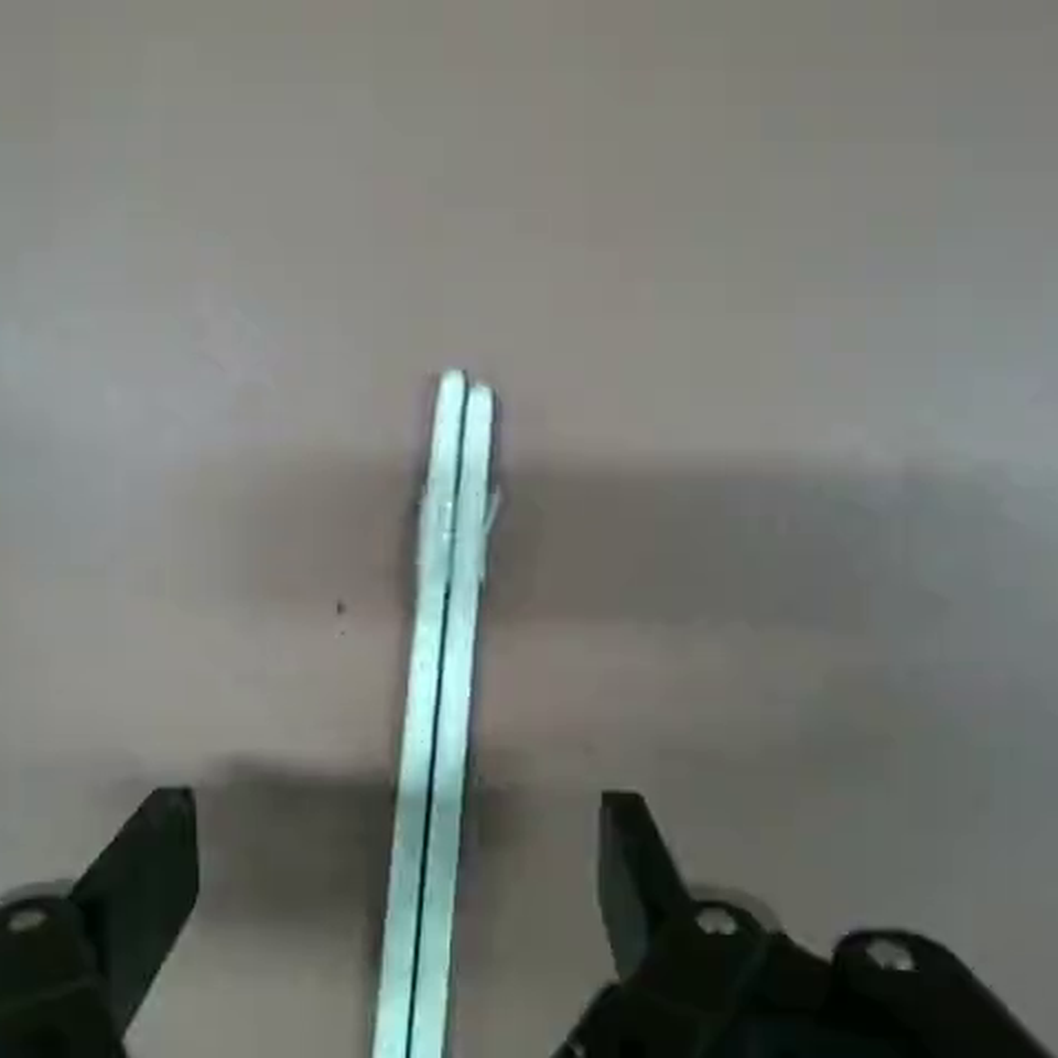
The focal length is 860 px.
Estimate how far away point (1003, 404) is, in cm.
17.1
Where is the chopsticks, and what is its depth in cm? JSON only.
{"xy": [446, 662], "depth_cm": 16.9}
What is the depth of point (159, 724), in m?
0.17
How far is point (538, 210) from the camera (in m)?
0.17
